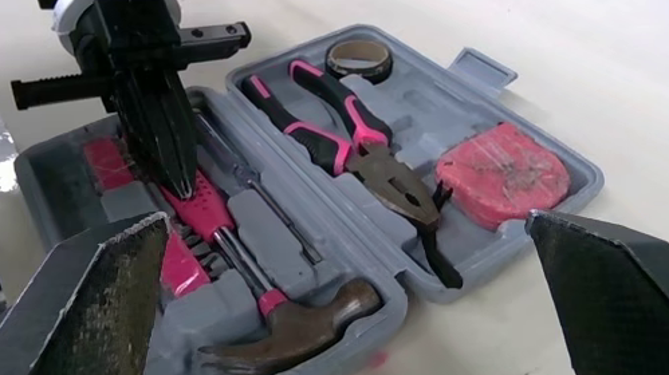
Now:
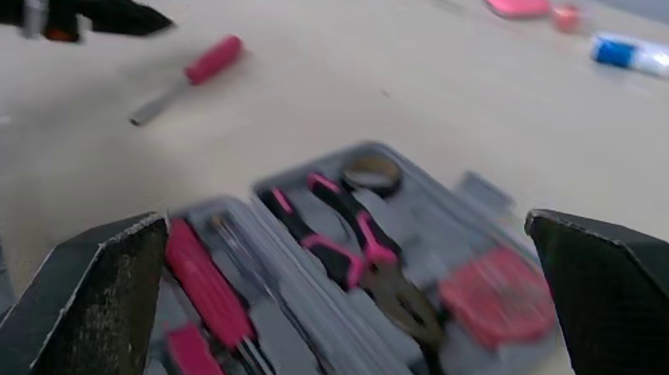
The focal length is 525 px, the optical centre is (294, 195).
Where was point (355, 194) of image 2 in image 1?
[343, 80]
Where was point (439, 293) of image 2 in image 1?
[435, 174]
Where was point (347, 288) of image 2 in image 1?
[335, 173]
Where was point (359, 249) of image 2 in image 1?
[347, 134]
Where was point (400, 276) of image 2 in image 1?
[392, 159]
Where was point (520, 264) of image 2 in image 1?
[524, 139]
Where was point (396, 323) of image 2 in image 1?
[388, 205]
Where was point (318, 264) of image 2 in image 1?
[302, 151]
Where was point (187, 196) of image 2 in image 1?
hidden
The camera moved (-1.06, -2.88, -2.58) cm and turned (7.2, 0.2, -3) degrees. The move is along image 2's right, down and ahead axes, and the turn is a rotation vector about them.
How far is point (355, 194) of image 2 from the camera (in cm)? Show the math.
Match in image 1: (343, 80)
Lens distortion: small
With the camera's turn undone = (343, 80) rotated by (-7.2, -0.2, 3) degrees = (344, 150)
Disparity in y = 150 - 194 = -44 px
Pixels from centre = 150 - 195 = -45 px
Depth = (focal length * move down - pixels from centre * move ahead) / disparity = (525 * (-2.88) - (-45) * (-2.58)) / (-44) = (-1512 - 116.1) / (-44) = -1628.1 / (-44) = 37.0 cm
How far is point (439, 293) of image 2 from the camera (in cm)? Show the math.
Match in image 1: (435, 174)
Lens distortion: small
With the camera's turn undone = (435, 174) rotated by (-7.2, -0.2, 3) degrees = (433, 247)
Disparity in y = 247 - 293 = -46 px
Pixels from centre = 247 - 195 = 52 px
Depth = (focal length * move down - pixels from centre * move ahead) / disparity = (525 * (-2.88) - 52 * (-2.58)) / (-46) = (-1512 - (-134.16)) / (-46) = -1377.84 / (-46) = 30.0 cm
